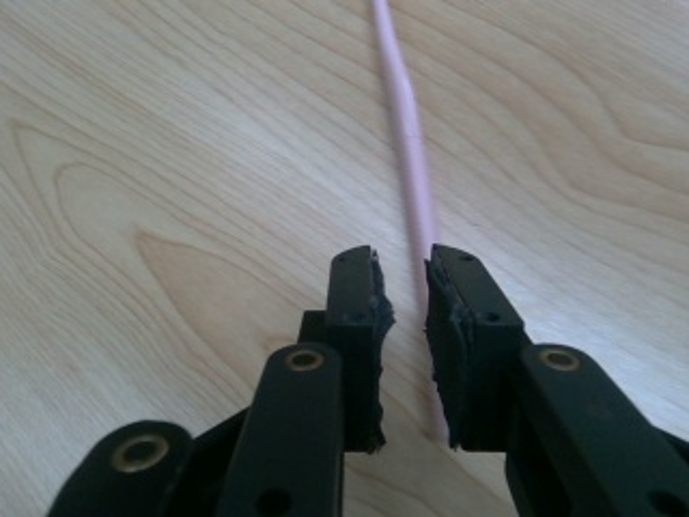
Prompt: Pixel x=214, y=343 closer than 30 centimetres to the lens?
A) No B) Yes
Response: B

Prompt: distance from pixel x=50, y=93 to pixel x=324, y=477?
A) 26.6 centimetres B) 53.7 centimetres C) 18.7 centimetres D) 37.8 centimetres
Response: C

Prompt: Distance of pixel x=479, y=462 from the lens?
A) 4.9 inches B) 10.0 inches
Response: A

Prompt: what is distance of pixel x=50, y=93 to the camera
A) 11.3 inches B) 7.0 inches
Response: B

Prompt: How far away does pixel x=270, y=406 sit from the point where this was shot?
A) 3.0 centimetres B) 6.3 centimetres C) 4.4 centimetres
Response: B

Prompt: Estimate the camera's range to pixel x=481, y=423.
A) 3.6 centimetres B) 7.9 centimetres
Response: B

